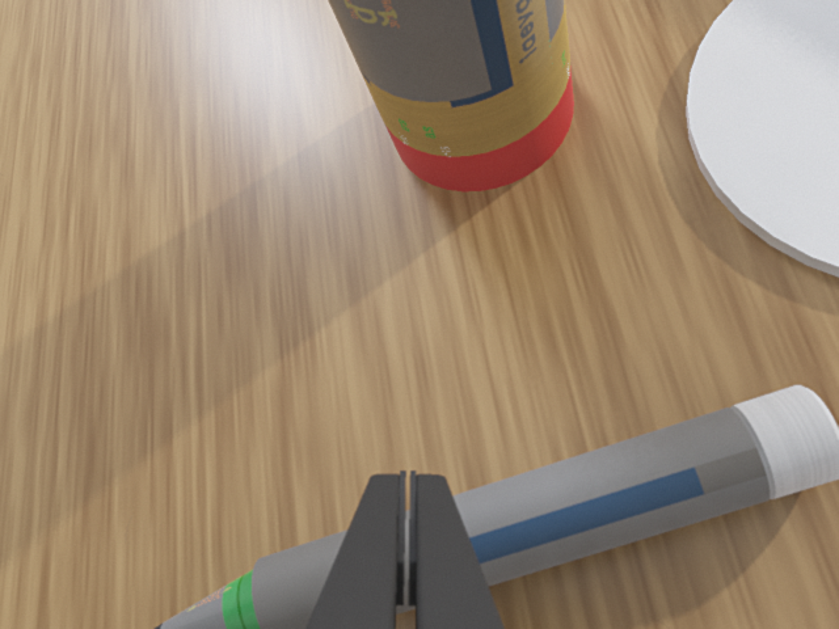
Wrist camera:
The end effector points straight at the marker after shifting 3 cm right and 1 cm down.
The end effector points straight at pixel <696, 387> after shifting 6 cm right and 0 cm up.
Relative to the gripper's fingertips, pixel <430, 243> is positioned 1 cm right, 2 cm up and 7 cm forward.
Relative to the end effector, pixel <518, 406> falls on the right.
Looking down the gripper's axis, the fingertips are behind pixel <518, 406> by 4 cm.
